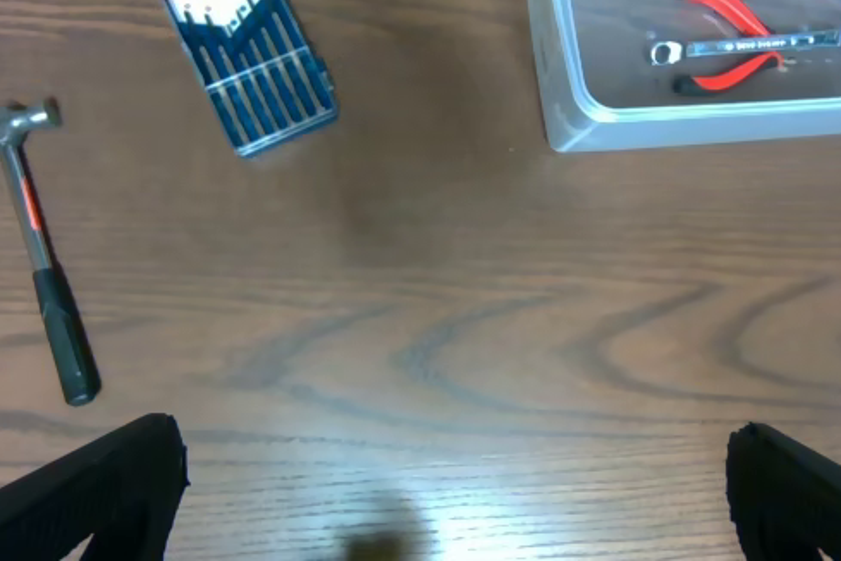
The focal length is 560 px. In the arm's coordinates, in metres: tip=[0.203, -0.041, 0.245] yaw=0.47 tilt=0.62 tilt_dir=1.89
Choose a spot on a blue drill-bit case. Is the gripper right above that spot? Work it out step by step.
Blue drill-bit case: pixel (260, 69)
Where the gripper would land: (409, 368)
Offset right in the image ≈ -0.099 m
Offset up in the image ≈ 0.184 m
Image right, in the arm's axes = (cos(yaw), sin(yaw)) = (cos(0.47), sin(0.47)) = (0.892, 0.453)
Image up, in the arm's axes = (-sin(yaw), cos(yaw)) = (-0.453, 0.892)
Move = offset right * image right + offset up * image up = -0.099 * (0.892, 0.453) + 0.184 * (-0.453, 0.892) = (-0.172, 0.119) m
Goal = tip + move = (0.203, -0.041) + (-0.172, 0.119) = (0.031, 0.078) m
Distance to move = sqrt((-0.172)^2 + 0.119^2) = 0.209 m
Lined up (within 0.02 m)? 0.209 >= 0.02, so no
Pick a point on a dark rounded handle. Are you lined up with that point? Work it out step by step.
Dark rounded handle: pixel (78, 370)
Where the gripper would land: (409, 368)
Offset right in the image ≈ -0.190 m
Offset up in the image ≈ -0.003 m
Image right, in the arm's axes = (cos(yaw), sin(yaw)) = (cos(0.47), sin(0.47)) = (0.892, 0.453)
Image up, in the arm's axes = (-sin(yaw), cos(yaw)) = (-0.453, 0.892)
Move = offset right * image right + offset up * image up = -0.190 * (0.892, 0.453) + (-0.003) * (-0.453, 0.892) = (-0.168, -0.089) m
Goal = tip + move = (0.203, -0.041) + (-0.168, -0.089) = (0.035, -0.130) m
Distance to move = sqrt((-0.168)^2 + (-0.089)^2) = 0.190 m
Lined up (within 0.02 m)? 0.190 >= 0.02, so no
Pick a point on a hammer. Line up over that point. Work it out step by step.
Hammer: pixel (4, 124)
Where the gripper would land: (409, 368)
Offset right in the image ≈ -0.249 m
Offset up in the image ≈ 0.142 m
Image right, in the arm's axes = (cos(yaw), sin(yaw)) = (cos(0.47), sin(0.47)) = (0.892, 0.453)
Image up, in the arm's axes = (-sin(yaw), cos(yaw)) = (-0.453, 0.892)
Move = offset right * image right + offset up * image up = -0.249 * (0.892, 0.453) + 0.142 * (-0.453, 0.892) = (-0.286, 0.014) m
Goal = tip + move = (0.203, -0.041) + (-0.286, 0.014) = (-0.083, -0.027) m
Distance to move = sqrt((-0.286)^2 + 0.014^2) = 0.286 m
Lined up before moving (within 0.02 m)? 0.286 >= 0.02, so no
